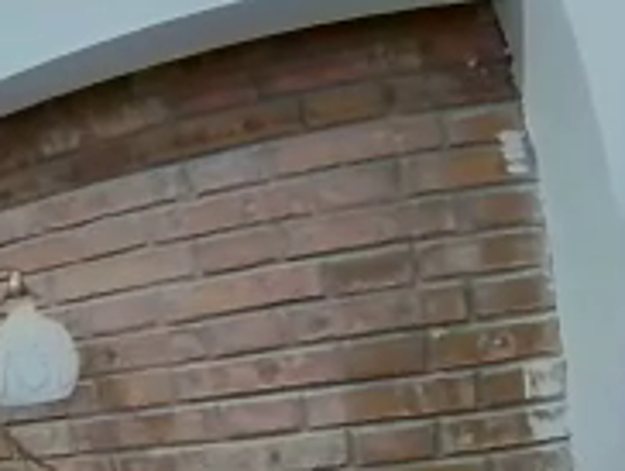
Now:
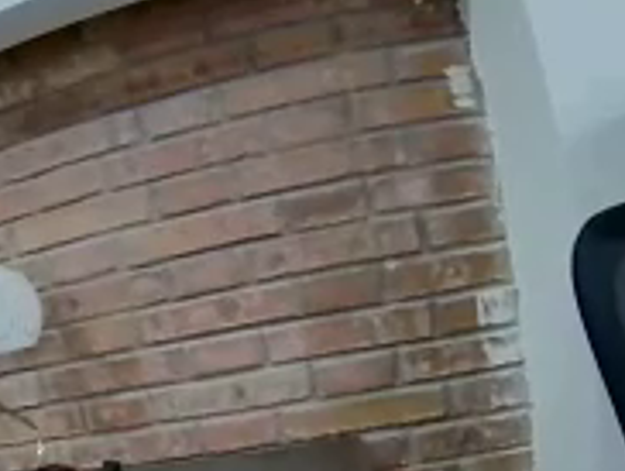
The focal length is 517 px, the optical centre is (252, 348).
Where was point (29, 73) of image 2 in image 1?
[78, 122]
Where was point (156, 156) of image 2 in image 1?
[201, 212]
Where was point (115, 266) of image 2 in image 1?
[154, 320]
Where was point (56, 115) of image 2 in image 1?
[103, 165]
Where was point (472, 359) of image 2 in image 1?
[516, 432]
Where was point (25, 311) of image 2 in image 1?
[62, 361]
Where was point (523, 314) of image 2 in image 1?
[570, 388]
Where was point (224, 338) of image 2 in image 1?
[263, 400]
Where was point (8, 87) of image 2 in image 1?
[57, 135]
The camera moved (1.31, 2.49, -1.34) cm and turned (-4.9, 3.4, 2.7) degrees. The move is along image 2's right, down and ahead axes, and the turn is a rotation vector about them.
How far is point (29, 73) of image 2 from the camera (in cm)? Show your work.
Same point in image 1: (78, 122)
Lens distortion: too large to triangulate
Depth ≈ 71.2 cm
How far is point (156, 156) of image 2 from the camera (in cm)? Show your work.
Same point in image 1: (201, 212)
Lens distortion: too large to triangulate
Depth ≈ 70.8 cm
